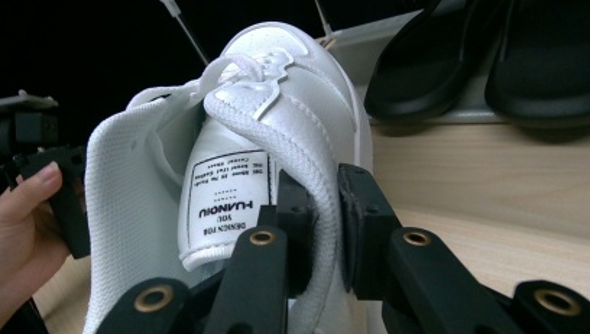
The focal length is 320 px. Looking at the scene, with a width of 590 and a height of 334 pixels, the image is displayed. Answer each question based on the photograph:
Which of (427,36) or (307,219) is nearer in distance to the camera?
(307,219)

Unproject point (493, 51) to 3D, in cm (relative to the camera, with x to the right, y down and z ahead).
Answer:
(17.3, -10.1, 27.2)

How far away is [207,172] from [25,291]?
29.1 centimetres

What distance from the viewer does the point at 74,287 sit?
0.348 metres

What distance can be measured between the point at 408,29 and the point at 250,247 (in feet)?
1.147

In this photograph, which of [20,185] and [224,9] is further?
[224,9]

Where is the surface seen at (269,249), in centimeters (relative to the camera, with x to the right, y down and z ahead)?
(-0.5, 1.7, 6.6)

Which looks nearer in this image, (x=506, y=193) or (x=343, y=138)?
(x=343, y=138)

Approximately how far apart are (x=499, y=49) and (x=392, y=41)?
117mm

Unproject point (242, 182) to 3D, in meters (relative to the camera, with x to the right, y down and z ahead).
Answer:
(-0.018, 0.005, 0.106)

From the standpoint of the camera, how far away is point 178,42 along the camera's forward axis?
1206 millimetres

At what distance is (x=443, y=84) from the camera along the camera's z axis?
25.5 cm

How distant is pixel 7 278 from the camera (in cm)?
26.9

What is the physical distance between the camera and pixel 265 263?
6.2 centimetres

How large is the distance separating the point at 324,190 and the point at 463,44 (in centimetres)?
25.4

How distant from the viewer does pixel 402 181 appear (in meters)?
0.247

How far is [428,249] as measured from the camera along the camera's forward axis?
67mm

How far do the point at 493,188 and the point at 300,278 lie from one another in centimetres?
18.3

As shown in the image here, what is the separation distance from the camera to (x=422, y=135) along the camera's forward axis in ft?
0.903

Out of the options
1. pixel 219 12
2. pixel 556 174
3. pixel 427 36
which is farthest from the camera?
pixel 219 12

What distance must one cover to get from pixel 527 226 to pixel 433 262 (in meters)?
0.158

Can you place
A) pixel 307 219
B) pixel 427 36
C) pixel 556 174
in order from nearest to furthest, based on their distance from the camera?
pixel 307 219 → pixel 556 174 → pixel 427 36

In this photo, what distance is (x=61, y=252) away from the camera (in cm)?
29.9
